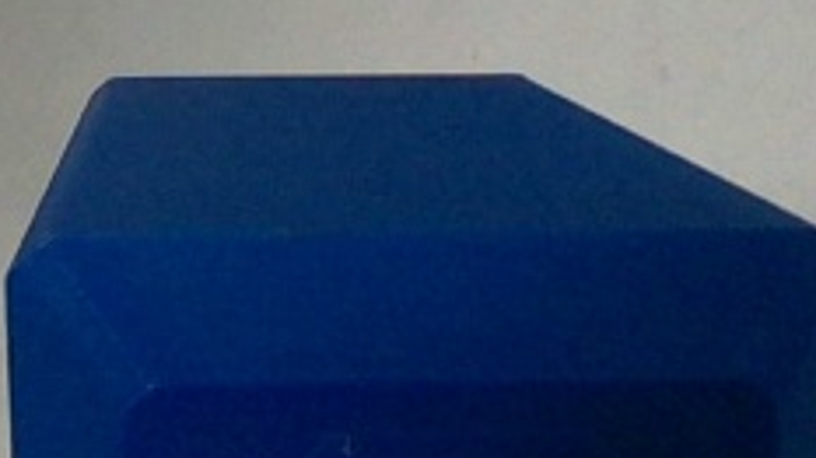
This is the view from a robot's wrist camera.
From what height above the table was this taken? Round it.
23 centimetres
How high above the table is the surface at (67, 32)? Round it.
0 centimetres
